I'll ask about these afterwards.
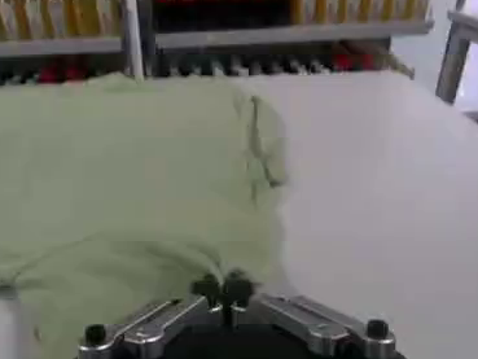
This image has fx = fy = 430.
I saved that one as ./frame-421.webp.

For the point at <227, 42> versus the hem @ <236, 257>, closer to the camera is the hem @ <236, 257>.
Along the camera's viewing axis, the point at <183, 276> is 29 cm out.
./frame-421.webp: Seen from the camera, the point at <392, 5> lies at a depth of 140 cm.
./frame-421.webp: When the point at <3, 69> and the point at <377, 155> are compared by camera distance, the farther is the point at <3, 69>.
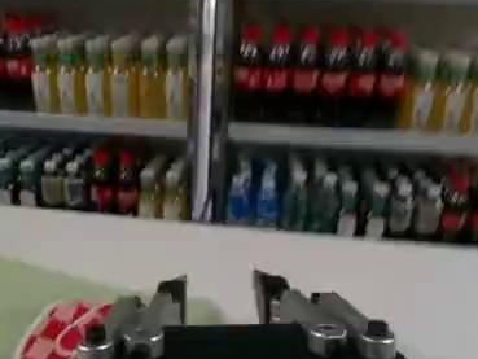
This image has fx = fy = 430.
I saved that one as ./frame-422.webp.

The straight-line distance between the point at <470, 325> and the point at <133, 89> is 100 cm.
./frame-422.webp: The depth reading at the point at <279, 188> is 123 cm.
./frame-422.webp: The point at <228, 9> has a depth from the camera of 101 cm.
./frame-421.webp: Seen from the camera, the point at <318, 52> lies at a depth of 163 cm.
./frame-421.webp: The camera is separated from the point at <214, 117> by 56 cm.
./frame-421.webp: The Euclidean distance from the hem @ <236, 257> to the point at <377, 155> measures 23 cm.
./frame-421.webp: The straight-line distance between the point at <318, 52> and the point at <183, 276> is 148 cm.
